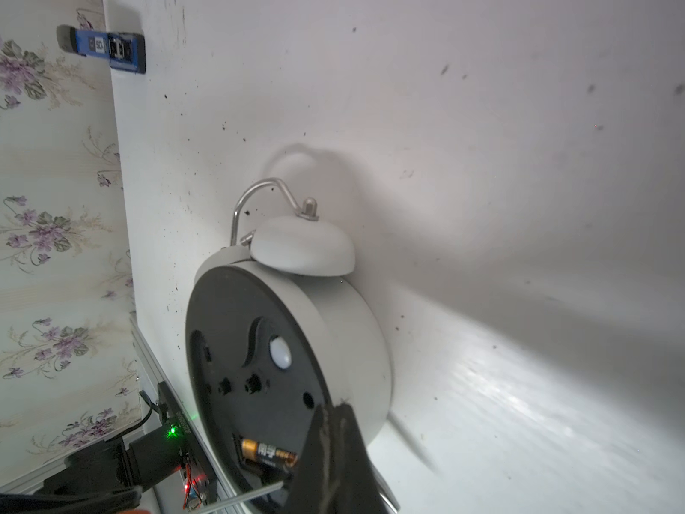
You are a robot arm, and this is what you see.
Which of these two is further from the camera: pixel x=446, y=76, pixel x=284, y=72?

Pixel x=284, y=72

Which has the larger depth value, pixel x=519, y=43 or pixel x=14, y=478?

Pixel x=14, y=478

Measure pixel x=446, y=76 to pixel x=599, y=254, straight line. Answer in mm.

73 mm

